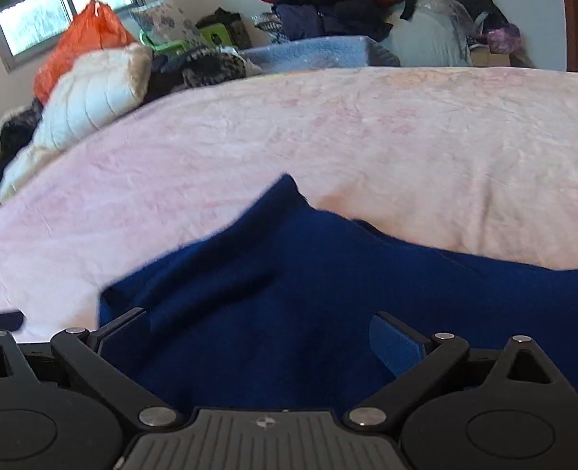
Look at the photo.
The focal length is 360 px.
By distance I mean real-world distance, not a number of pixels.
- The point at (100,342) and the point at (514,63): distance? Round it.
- 213 cm
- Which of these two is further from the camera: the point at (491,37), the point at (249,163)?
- the point at (491,37)
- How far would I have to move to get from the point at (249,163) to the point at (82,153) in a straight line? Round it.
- 43 cm
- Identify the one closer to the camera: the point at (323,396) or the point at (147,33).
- the point at (323,396)
